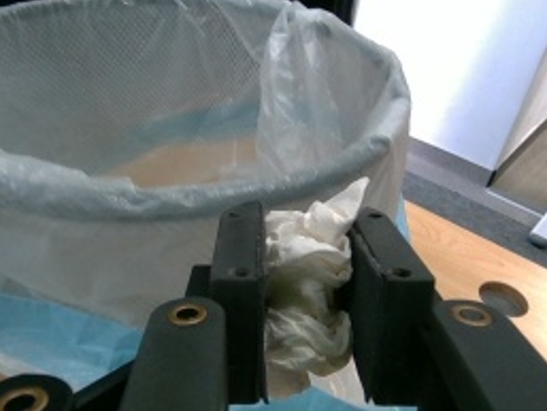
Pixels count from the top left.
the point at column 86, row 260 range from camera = 14 centimeters
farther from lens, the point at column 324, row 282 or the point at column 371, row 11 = The point at column 371, row 11
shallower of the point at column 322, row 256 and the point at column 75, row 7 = The point at column 322, row 256
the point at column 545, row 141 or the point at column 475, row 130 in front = The point at column 475, row 130
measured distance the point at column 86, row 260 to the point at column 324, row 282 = 8 centimeters
